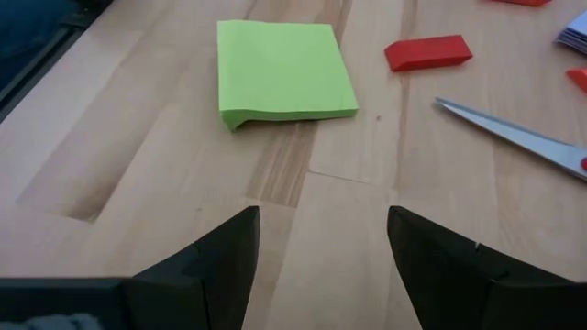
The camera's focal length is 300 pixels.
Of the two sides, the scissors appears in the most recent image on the right.
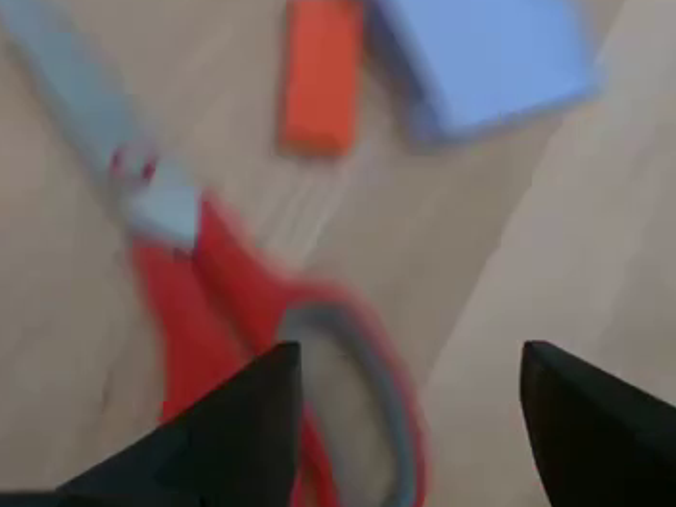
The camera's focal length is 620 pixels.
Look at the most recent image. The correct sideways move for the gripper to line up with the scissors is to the left.
